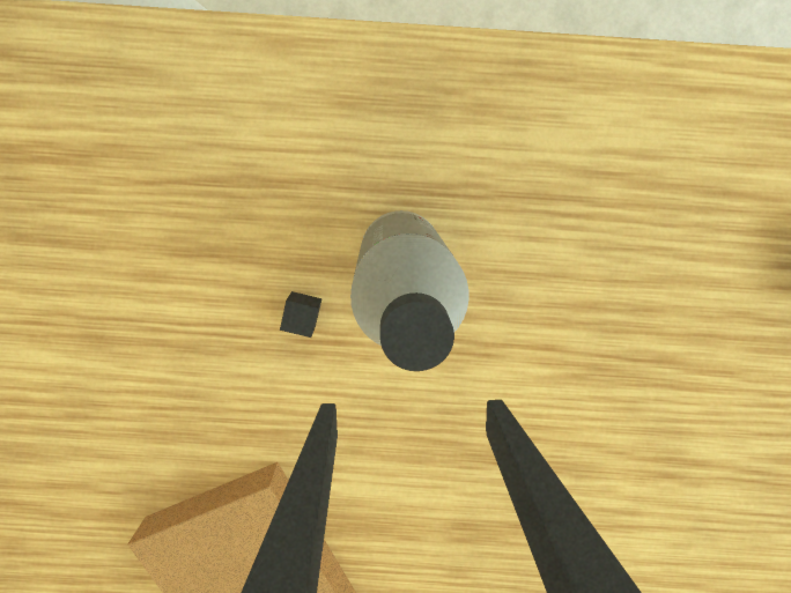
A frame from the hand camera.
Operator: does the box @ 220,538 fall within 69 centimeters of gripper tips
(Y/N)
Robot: Y
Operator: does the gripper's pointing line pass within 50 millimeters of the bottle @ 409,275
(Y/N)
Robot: Y
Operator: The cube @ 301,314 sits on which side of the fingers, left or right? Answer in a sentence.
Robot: In this image, the cube @ 301,314 sits on the gripper's left.
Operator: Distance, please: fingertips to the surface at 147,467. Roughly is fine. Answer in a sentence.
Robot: The gap from the gripper tips to the surface at 147,467 is around 14 inches.
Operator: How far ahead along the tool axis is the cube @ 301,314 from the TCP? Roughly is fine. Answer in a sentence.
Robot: To be level with the cube @ 301,314, the gripper must still advance 7 inches.
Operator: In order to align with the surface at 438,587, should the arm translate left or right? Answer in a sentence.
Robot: Relative to my fingers, the surface at 438,587 is on my right.
